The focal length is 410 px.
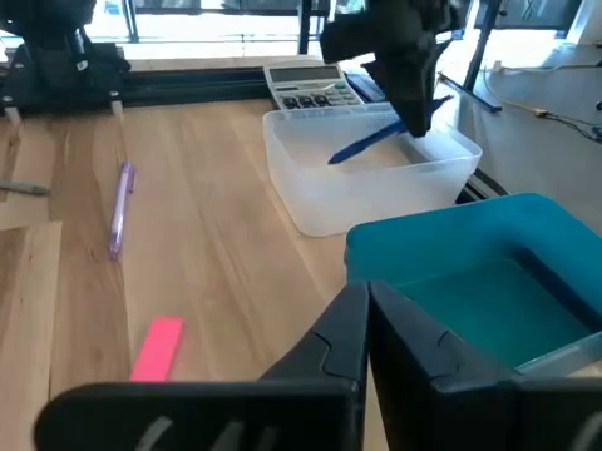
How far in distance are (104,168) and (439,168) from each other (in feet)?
1.06

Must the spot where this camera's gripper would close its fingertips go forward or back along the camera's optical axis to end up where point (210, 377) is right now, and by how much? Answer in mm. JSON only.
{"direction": "forward", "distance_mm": 144}

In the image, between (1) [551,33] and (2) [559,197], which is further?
(1) [551,33]

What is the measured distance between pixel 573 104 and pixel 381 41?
11.651 ft

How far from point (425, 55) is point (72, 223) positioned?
12.54 inches

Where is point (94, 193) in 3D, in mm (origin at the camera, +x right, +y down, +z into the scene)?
(-188, -29, 386)

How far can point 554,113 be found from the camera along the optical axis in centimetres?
284.8

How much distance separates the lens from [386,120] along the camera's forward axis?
457mm

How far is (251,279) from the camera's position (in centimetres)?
31.5

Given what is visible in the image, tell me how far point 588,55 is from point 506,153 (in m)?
2.93

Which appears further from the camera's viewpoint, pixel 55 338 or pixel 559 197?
pixel 559 197

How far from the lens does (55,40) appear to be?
1.561 ft

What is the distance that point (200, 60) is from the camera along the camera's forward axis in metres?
0.65

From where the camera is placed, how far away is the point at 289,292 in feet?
1.00

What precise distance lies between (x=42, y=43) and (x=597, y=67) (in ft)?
16.20

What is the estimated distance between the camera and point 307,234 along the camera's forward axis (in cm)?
35.5

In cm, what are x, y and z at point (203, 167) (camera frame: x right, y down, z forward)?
(-10.0, -6.1, 43.3)

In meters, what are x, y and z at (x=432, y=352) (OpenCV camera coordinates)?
(0.021, 0.021, 0.065)

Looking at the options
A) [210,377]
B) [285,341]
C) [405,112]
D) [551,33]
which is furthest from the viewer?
[551,33]

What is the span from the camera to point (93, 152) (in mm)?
439

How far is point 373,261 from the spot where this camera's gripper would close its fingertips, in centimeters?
18.6

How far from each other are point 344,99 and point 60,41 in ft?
1.11

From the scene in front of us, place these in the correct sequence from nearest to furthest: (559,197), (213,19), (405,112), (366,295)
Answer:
(366,295) < (405,112) < (559,197) < (213,19)

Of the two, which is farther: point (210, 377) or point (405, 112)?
point (405, 112)

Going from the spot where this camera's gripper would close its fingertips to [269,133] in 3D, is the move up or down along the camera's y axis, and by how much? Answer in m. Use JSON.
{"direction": "up", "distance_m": 0.102}

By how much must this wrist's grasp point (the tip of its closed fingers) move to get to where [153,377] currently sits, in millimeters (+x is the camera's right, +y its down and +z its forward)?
(-107, 72, 141)

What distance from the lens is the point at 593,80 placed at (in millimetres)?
3521
